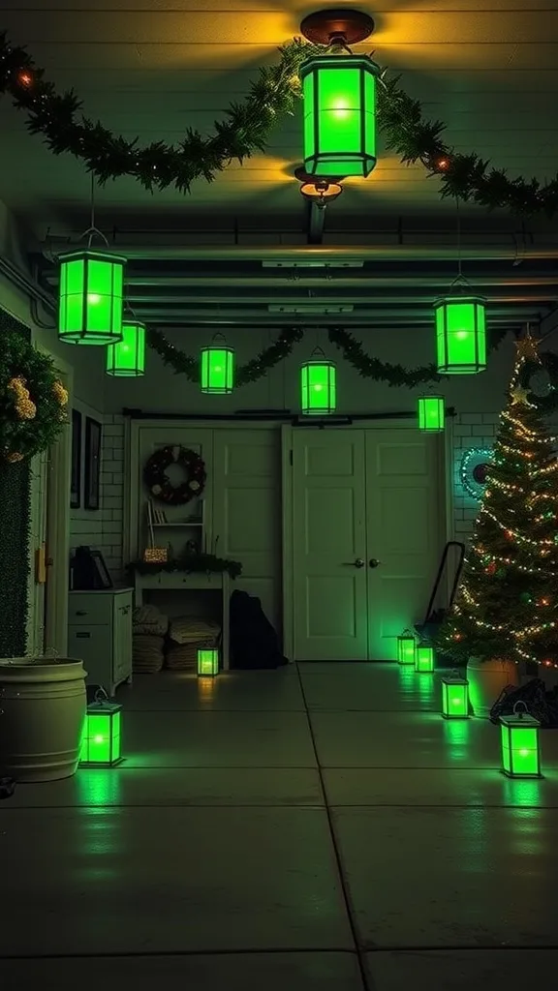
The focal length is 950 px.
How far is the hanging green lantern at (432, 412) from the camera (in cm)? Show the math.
Edge pixels: (430, 396), (430, 432)
True size ≈ 31.5 cm
Apparent size = 432 − 396 = 36 px
Distance = focal length × true size / apparent size = 950 × 31.5 / 36 = 831.2 cm
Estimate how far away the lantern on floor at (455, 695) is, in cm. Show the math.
Edge pixels: (455, 676), (455, 719)
True size ≈ 27.3 cm
Apparent size = 719 − 676 = 43 px
Distance = focal length × true size / apparent size = 950 × 27.3 / 43 = 603.1 cm
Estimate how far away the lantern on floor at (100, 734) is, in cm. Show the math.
Edge pixels: (101, 701), (101, 767)
True size ≈ 33.4 cm
Apparent size = 767 − 701 = 66 px
Distance = focal length × true size / apparent size = 950 × 33.4 / 66 = 480.8 cm
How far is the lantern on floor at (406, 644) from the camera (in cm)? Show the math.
Edge pixels: (406, 629), (406, 665)
True size ≈ 33.7 cm
Apparent size = 665 − 629 = 36 px
Distance = focal length × true size / apparent size = 950 × 33.7 / 36 = 889.3 cm
